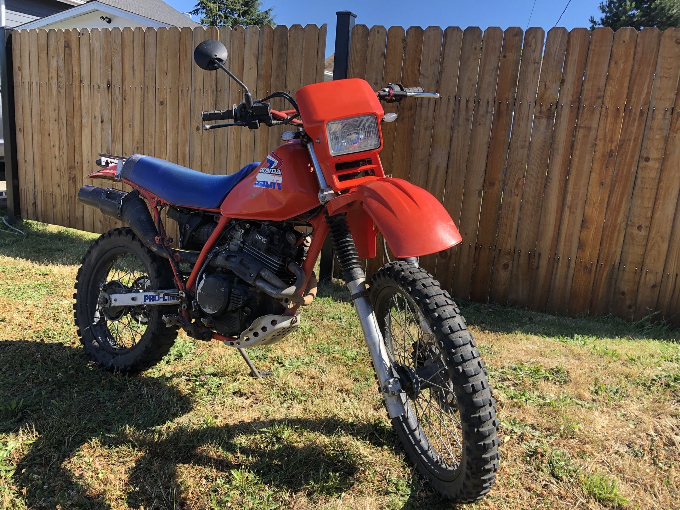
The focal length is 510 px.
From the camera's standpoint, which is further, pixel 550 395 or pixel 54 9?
pixel 54 9

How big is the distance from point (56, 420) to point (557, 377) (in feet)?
9.45

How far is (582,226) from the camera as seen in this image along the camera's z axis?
4301 mm

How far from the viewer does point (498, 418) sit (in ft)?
9.00

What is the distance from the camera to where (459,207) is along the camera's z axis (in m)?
4.50

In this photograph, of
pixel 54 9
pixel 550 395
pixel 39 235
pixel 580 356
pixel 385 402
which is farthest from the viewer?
pixel 54 9

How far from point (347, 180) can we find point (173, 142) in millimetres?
3847

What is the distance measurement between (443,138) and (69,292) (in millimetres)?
3456

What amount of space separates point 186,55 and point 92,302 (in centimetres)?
317

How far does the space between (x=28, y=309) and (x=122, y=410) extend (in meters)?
1.71

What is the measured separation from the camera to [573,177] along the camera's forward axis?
4.25 metres

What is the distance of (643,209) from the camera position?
4164 mm

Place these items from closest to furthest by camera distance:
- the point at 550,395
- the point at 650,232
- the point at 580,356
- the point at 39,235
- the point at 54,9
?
the point at 550,395, the point at 580,356, the point at 650,232, the point at 39,235, the point at 54,9

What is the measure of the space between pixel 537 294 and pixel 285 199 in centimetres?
295

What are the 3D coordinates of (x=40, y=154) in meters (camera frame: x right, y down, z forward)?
(-3.77, -1.26, 6.44)

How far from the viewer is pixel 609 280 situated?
433 cm

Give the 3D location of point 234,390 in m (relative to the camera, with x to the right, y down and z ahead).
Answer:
(-0.62, 0.79, 2.99)

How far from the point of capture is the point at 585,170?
423cm

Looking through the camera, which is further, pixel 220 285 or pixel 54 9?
pixel 54 9

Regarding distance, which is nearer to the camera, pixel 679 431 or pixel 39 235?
pixel 679 431

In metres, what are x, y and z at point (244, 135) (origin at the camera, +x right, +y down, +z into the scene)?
(-0.96, -1.20, 5.12)

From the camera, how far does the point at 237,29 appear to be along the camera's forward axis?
16.4 feet

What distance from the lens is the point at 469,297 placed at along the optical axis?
15.2 ft
